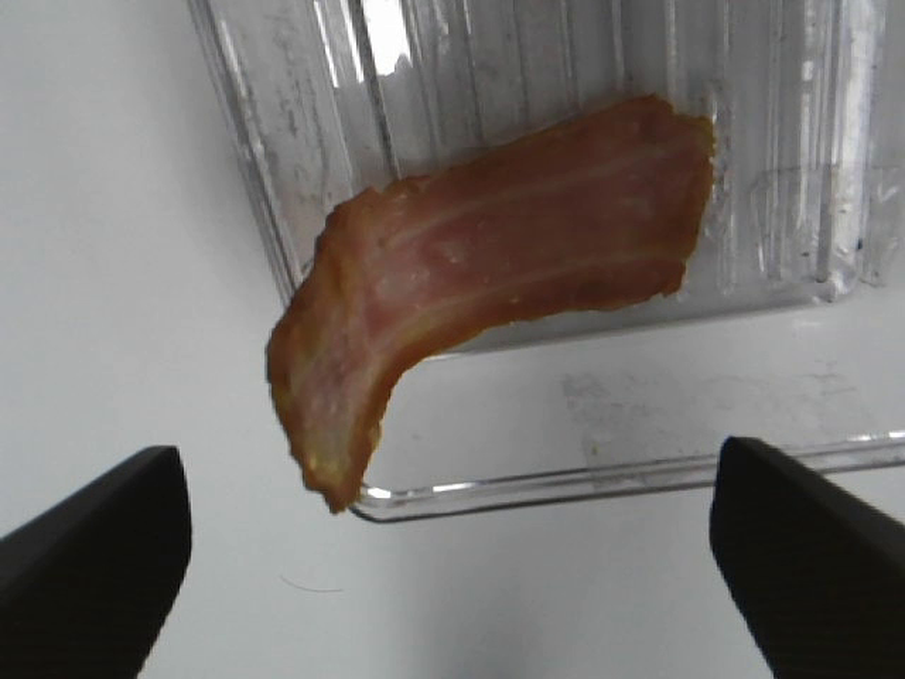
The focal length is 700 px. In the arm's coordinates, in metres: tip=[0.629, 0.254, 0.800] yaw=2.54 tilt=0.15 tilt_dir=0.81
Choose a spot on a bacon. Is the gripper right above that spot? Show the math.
Bacon: at (495, 270)
Where the gripper would land: (452, 324)
Offset right in the image ≈ 0.010 m
Offset up in the image ≈ 0.013 m
Image right, in the arm's axes = (cos(yaw), sin(yaw)) = (cos(2.54), sin(2.54)) = (-0.824, 0.566)
Image up, in the arm's axes = (-sin(yaw), cos(yaw)) = (-0.566, -0.824)
Move = offset right * image right + offset up * image up = 0.010 * (-0.824, 0.566) + 0.013 * (-0.566, -0.824) = (-0.016, -0.005) m
Target = tip + move = (0.629, 0.254) + (-0.016, -0.005) = (0.613, 0.249) m
Length of the move = sqrt((-0.016)^2 + (-0.005)^2) = 0.017 m
Lined up (within 0.02 m)? 0.017 < 0.02, so yes
